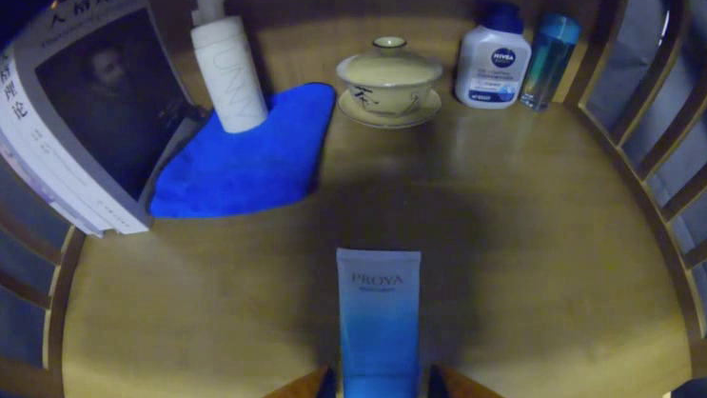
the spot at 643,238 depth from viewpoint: 15.8 cm
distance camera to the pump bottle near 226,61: 20.9 cm
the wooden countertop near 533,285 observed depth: 15.2 cm
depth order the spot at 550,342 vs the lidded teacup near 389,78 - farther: The lidded teacup near 389,78
